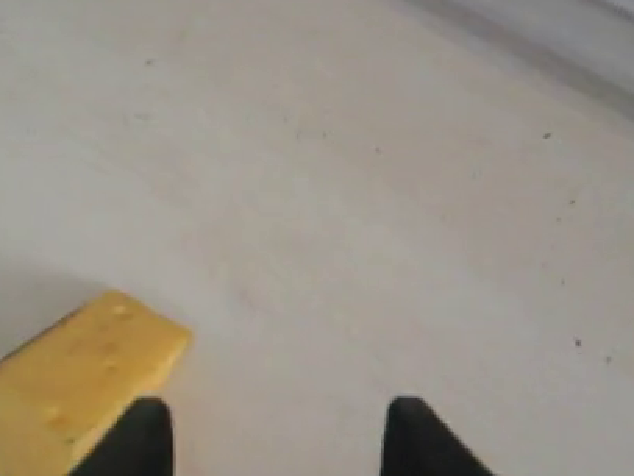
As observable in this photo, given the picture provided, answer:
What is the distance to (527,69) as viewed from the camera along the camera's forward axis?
32.9cm

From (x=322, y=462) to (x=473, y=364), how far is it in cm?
6.2

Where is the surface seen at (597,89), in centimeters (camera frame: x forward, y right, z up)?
(32.6, 11.6, 6.2)

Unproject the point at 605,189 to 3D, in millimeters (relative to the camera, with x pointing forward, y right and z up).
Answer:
(302, 110, 19)

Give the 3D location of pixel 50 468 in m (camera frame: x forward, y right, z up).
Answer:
(0.217, -0.076, -0.066)

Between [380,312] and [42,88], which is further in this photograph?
[42,88]

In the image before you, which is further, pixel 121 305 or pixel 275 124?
pixel 275 124

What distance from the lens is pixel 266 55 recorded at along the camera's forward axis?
0.328m

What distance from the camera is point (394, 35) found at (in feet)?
1.101

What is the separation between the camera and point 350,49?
1.087 feet

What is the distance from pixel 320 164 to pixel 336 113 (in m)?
0.026

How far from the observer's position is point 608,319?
0.899 ft

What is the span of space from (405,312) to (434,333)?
0.040ft

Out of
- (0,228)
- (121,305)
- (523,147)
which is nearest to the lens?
(121,305)

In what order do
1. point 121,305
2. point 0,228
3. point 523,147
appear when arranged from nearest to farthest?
point 121,305, point 0,228, point 523,147

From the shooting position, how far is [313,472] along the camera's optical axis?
0.243 metres

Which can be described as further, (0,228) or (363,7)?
(363,7)

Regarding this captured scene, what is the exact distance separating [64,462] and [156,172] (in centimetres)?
12.2

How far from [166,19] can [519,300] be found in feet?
0.623

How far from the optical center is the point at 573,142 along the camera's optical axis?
1.025 ft

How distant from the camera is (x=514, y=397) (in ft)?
0.848

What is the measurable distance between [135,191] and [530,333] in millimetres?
153

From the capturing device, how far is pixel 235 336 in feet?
0.868
